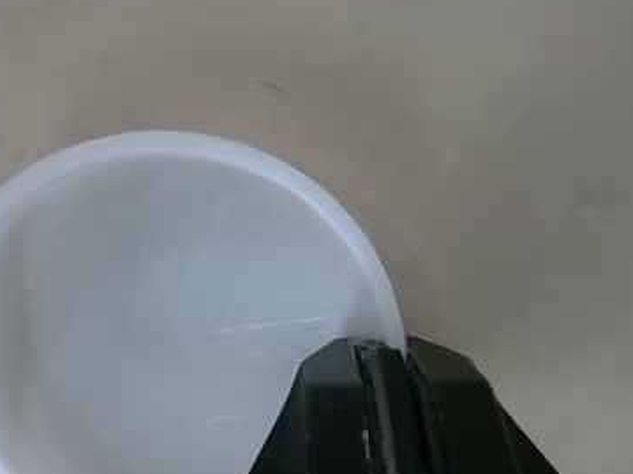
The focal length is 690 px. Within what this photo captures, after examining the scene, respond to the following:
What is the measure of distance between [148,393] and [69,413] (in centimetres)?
1.2

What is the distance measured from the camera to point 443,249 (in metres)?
0.09

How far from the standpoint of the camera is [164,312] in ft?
0.33

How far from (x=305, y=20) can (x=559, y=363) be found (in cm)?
5.9

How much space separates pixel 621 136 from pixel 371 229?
0.116 feet

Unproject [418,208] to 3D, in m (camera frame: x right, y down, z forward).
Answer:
(0.014, -0.004, 0.094)

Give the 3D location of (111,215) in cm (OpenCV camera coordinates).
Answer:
(-2.8, -0.3, 9.6)

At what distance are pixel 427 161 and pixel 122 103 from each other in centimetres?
4.1

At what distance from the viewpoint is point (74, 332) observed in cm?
10.0

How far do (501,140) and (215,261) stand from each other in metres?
0.04

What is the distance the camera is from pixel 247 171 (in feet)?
0.31

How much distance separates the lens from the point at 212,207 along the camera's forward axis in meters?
0.10

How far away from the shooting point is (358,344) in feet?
0.31

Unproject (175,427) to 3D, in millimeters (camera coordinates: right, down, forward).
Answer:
(-21, 29, 102)

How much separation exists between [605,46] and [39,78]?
0.244 ft

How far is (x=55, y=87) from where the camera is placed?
0.308 feet

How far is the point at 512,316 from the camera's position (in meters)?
0.10

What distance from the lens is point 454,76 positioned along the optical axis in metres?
0.09
